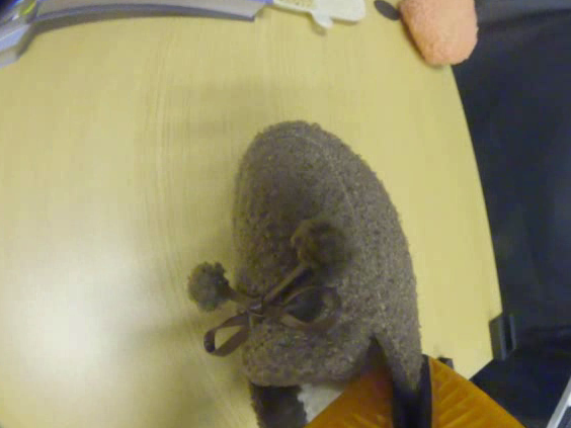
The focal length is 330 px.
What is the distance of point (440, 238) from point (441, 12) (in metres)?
0.376

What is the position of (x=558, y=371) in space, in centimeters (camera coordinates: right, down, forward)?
(84.1, 61.2, 69.3)

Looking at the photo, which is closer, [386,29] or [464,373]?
[464,373]

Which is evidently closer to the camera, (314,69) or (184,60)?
(184,60)

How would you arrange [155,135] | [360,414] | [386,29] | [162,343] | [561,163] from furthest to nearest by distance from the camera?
[561,163] → [386,29] → [155,135] → [162,343] → [360,414]

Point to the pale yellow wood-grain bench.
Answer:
(86, 197)

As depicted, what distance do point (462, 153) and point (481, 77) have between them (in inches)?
21.49

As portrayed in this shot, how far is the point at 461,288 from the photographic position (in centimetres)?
37.5

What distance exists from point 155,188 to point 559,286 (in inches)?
39.84

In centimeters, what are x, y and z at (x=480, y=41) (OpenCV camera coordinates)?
(49.3, -60.1, 72.5)

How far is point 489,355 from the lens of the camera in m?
0.367

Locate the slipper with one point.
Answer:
[314,248]

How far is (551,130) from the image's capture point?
2.064ft

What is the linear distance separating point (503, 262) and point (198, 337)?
957 millimetres

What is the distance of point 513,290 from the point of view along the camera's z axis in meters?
0.828

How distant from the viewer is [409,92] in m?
0.412

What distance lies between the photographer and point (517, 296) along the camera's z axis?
820 mm

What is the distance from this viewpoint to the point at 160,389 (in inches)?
8.04

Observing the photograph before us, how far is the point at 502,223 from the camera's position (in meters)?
0.823
